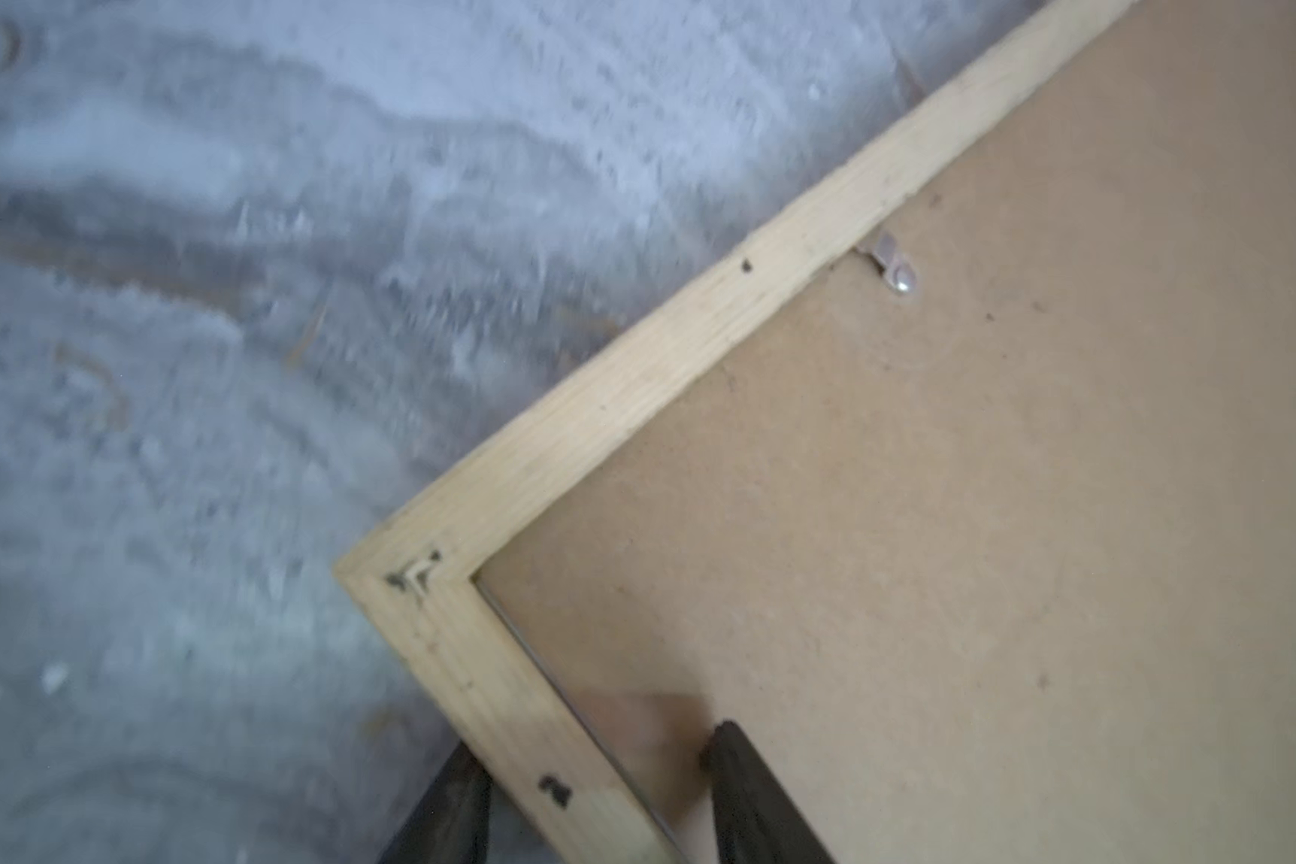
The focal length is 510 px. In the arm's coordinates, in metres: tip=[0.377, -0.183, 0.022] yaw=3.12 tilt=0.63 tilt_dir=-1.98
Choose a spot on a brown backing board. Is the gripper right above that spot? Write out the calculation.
Brown backing board: pixel (963, 543)
Spot straight below the gripper: (596, 758)
Error right in the picture ≈ 0.086 m
Error up in the picture ≈ 0.036 m
Picture right, in the arm's axes = (cos(yaw), sin(yaw)) = (cos(3.12), sin(3.12)) = (-1.000, 0.022)
Picture up, in the arm's axes = (-sin(yaw), cos(yaw)) = (-0.022, -1.000)
Move = error right × picture right + error up × picture up = 0.086 × (-1.000, 0.022) + 0.036 × (-0.022, -1.000) = (-0.087, -0.034) m
New position = tip + move = (0.377, -0.183) + (-0.087, -0.034) = (0.290, -0.217) m
Distance to move = √((-0.087)² + (-0.034)²) = 0.093 m
Lined up (within 0.02 m)? 0.093 ≥ 0.02, so no
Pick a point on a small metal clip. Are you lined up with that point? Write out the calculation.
Small metal clip: pixel (888, 249)
Spot straight below the gripper: (596, 758)
Error right in the picture ≈ 0.070 m
Error up in the picture ≈ 0.100 m
Picture right, in the arm's axes = (cos(yaw), sin(yaw)) = (cos(3.12), sin(3.12)) = (-1.000, 0.022)
Picture up, in the arm's axes = (-sin(yaw), cos(yaw)) = (-0.022, -1.000)
Move = error right × picture right + error up × picture up = 0.070 × (-1.000, 0.022) + 0.100 × (-0.022, -1.000) = (-0.072, -0.098) m
New position = tip + move = (0.377, -0.183) + (-0.072, -0.098) = (0.305, -0.281) m
Distance to move = √((-0.072)² + (-0.098)²) = 0.122 m
Lined up (within 0.02 m)? 0.122 ≥ 0.02, so no
